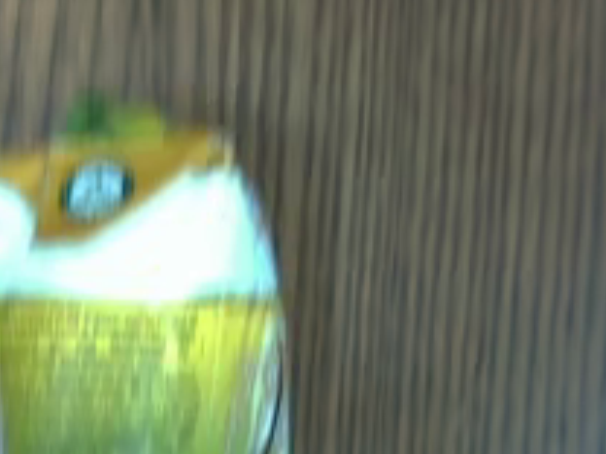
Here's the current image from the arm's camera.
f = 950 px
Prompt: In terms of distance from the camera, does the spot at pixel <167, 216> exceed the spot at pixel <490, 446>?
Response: no

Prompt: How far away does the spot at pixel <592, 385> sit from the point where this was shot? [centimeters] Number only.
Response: 18.7

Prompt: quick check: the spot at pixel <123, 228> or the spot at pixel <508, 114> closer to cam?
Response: spot at pixel <123, 228>

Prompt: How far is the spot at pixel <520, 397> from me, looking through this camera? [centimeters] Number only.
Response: 18.7

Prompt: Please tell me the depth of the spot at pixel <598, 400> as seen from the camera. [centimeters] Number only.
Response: 18.7

